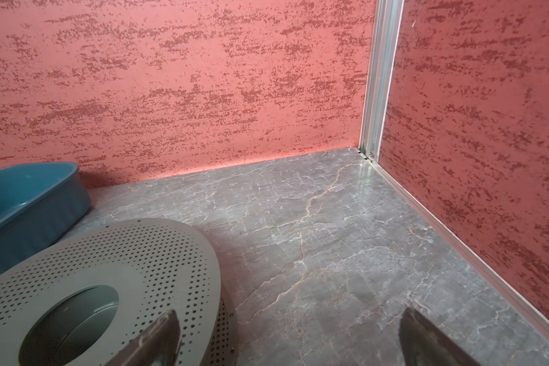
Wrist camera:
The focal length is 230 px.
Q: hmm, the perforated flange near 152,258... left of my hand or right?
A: left
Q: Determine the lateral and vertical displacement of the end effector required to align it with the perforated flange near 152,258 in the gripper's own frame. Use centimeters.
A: 11.0 to the left, 4.3 down
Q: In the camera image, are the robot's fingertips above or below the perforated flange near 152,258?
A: below
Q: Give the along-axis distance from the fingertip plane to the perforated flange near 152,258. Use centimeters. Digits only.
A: 8.7
